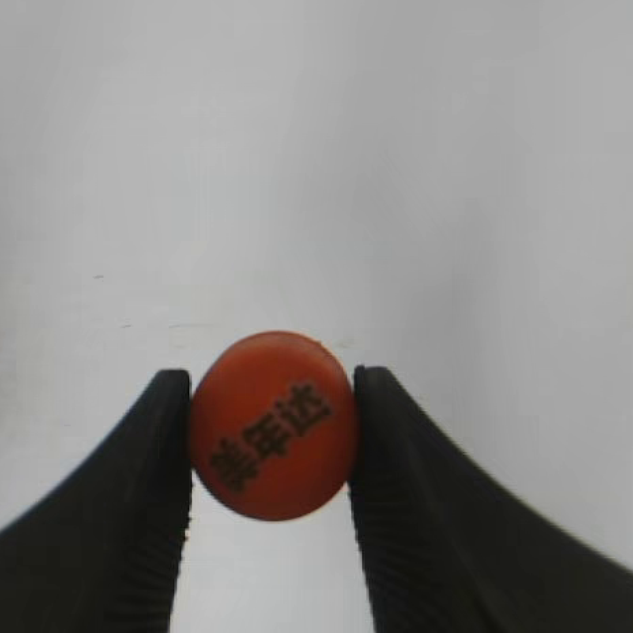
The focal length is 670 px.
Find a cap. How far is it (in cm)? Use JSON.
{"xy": [274, 424], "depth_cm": 10.9}
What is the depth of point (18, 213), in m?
0.388
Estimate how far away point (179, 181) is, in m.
0.388
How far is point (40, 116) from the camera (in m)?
0.393
